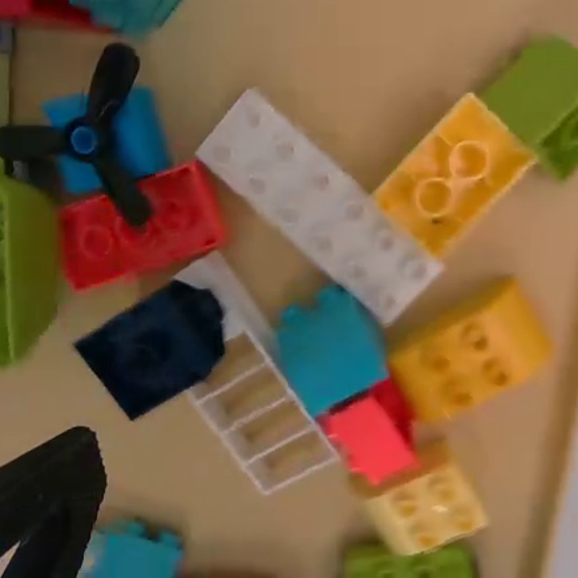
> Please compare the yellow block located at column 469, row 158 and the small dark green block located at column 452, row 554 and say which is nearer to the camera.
the yellow block
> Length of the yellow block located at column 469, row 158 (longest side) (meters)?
0.049 m
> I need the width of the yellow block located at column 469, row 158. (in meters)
0.032 m
